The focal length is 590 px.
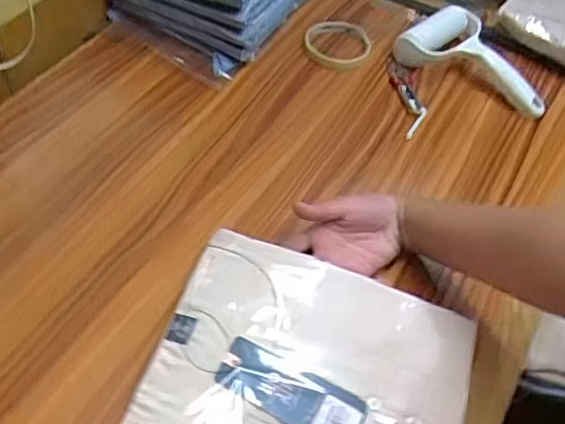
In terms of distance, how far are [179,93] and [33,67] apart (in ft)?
0.681

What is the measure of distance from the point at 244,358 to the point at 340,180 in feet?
0.865

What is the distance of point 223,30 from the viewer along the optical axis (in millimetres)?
732

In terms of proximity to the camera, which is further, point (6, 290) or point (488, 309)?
point (488, 309)

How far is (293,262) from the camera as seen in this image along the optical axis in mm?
554

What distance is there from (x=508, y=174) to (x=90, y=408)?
1.776 ft

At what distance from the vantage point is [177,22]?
761 millimetres

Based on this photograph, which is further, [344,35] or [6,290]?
[344,35]

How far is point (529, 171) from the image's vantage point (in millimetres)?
746

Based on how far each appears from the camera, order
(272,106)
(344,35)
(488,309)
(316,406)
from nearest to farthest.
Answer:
(316,406) < (488,309) < (272,106) < (344,35)

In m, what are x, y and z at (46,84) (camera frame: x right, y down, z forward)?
(-0.287, -0.155, 0.697)

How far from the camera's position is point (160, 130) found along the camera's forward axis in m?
0.673

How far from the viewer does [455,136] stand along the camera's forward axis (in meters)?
0.761

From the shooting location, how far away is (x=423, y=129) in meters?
0.758

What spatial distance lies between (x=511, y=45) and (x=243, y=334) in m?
0.589

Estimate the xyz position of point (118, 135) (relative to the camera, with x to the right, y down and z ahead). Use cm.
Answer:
(-19.1, -8.9, 67.3)

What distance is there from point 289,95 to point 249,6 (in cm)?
11.8

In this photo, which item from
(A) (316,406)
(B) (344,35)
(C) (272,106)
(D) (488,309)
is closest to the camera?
(A) (316,406)

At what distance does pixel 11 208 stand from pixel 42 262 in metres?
0.081

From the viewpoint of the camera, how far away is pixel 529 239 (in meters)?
0.477

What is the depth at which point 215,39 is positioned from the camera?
750 millimetres

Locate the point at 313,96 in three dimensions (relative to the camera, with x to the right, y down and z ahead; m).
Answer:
(0.038, -0.147, 0.777)
